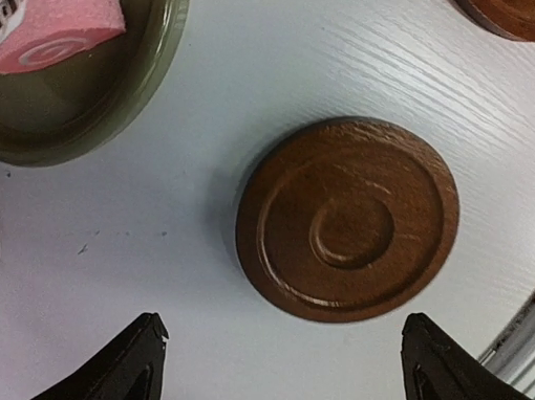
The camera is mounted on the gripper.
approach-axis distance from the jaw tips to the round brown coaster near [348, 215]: 0.074 m
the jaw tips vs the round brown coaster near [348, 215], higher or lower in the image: Lower
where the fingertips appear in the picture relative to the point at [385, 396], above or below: Above
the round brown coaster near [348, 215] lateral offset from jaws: Right 0.030 m
